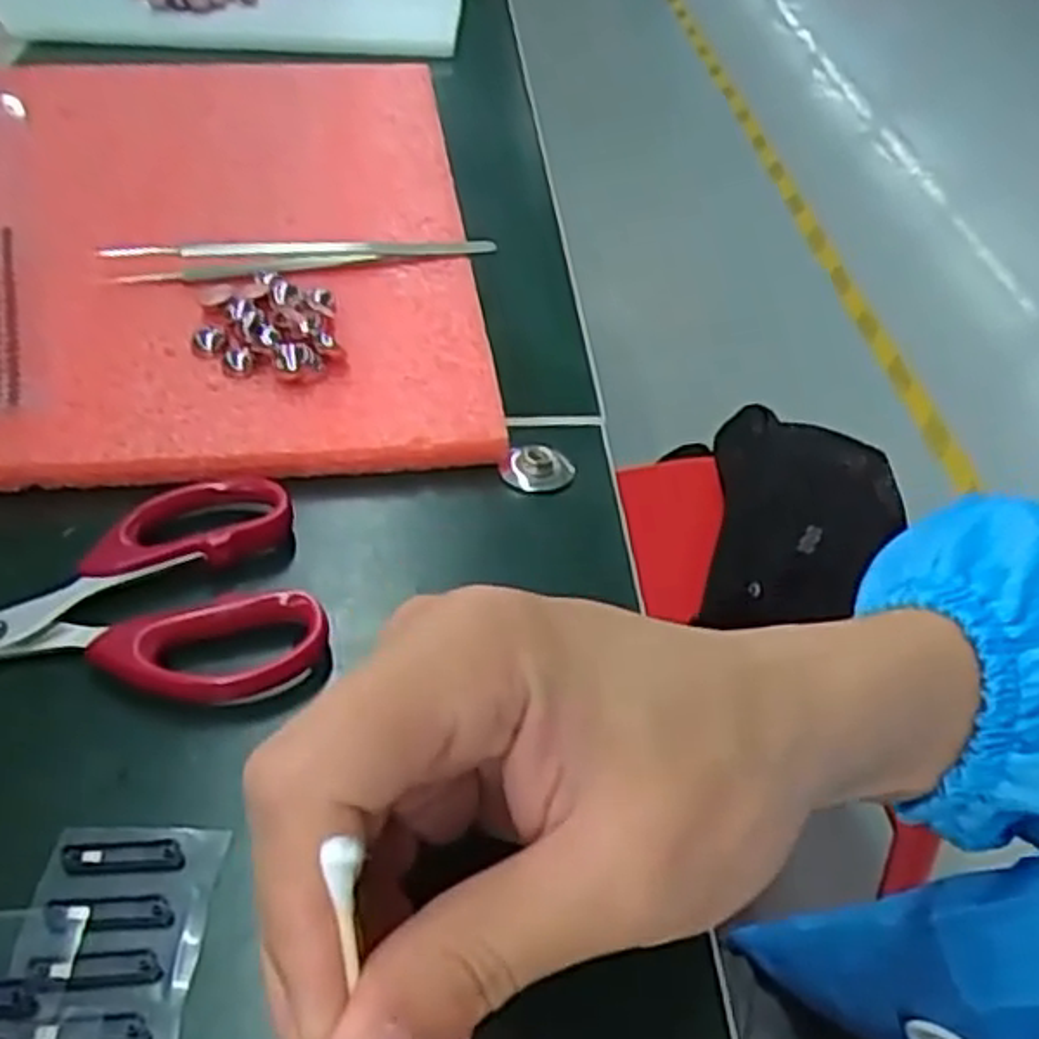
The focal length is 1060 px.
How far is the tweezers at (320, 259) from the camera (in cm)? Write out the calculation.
Opposite edges: (99, 257), (496, 244)
Physical size parallel to the image plane: about 15.8 cm
Size in the image = sqrt((496 - 99)^2 + (257 - 244)^2) = 397 px
Distance from the camera = focal length * physical size / size in the image = 1060 * 15.8 / 397 = 42.2 cm
